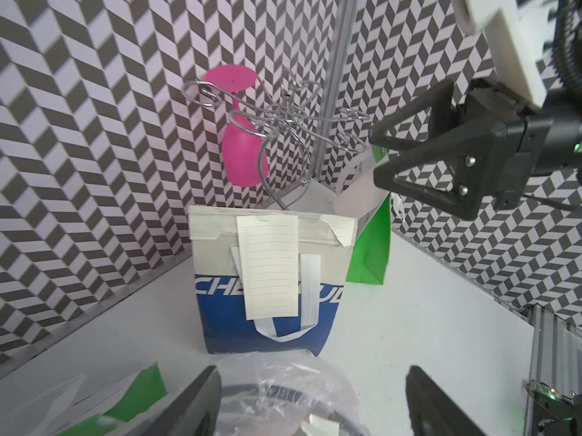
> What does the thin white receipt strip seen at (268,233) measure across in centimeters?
6.6 centimeters
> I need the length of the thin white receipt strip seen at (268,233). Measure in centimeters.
12.7 centimeters
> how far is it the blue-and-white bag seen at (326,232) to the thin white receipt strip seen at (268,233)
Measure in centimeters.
6.8 centimeters
